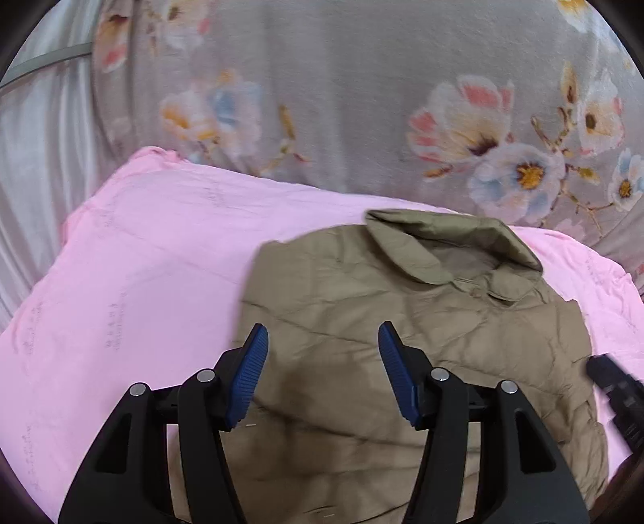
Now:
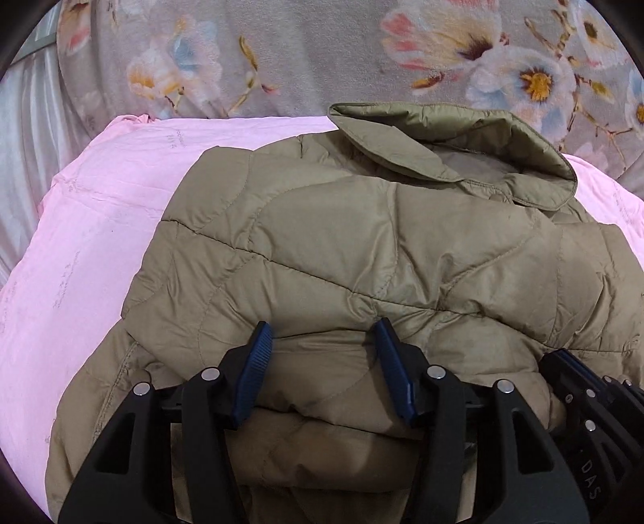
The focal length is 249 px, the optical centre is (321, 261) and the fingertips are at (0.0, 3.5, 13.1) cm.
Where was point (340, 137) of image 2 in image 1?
[368, 234]
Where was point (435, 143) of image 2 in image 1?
[438, 240]
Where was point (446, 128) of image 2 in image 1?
[448, 234]
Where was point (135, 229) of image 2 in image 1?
[194, 288]
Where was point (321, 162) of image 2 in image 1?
[356, 262]
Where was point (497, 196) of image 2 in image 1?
[476, 289]
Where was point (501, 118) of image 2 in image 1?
[491, 226]
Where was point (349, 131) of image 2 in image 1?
[380, 240]
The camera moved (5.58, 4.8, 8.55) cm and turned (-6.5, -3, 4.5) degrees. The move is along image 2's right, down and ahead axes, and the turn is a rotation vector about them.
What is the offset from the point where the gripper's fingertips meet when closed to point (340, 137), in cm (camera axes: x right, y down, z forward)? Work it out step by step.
In image 1: (368, 234)
Lens distortion: too large to triangulate
Depth by eye: about 22.3 cm
Right of the camera: about 1.8 cm
Down from the camera: about -12.1 cm
From the fingertips = (right, down, depth) - fingertips = (1.8, -12.1, 22.3) - (0.0, 3.5, 13.1) = (1.8, -15.6, 9.2) cm
Would closing now pinch that exact spot? no
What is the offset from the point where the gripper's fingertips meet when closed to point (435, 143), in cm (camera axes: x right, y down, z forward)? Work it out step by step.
In image 1: (438, 240)
Lens distortion: too large to triangulate
Depth by eye: about 21.7 cm
Right of the camera: about 11.8 cm
Down from the camera: about -12.1 cm
From the fingertips = (right, down, depth) - fingertips = (11.8, -12.1, 21.7) - (0.0, 3.5, 13.1) = (11.8, -15.6, 8.6) cm
Would closing now pinch that exact spot? no
